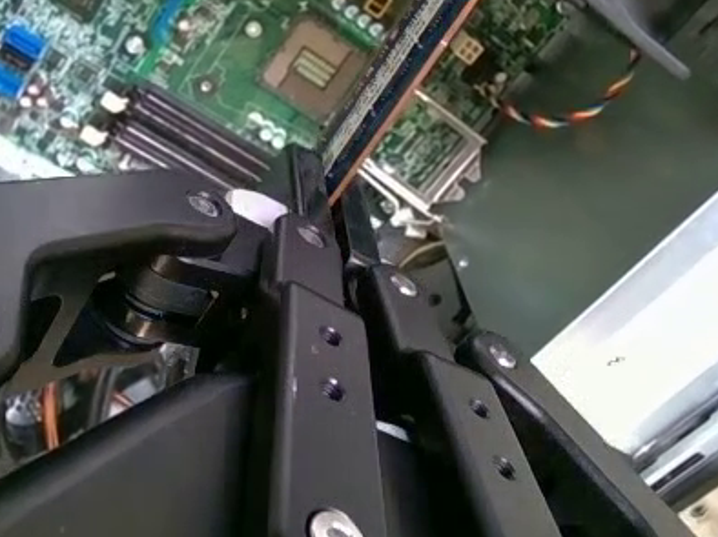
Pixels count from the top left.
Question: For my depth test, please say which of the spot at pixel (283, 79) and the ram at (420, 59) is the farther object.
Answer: The spot at pixel (283, 79) is more distant.

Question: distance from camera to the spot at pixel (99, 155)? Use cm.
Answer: The camera is 35.5cm from the spot at pixel (99, 155).

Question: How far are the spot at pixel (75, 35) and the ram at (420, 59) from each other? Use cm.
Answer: Around 24.6cm, point to point.

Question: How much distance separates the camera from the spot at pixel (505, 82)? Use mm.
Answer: I'd say 363mm.

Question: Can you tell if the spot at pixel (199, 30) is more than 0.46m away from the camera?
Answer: No

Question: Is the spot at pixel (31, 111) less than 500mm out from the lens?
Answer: Yes

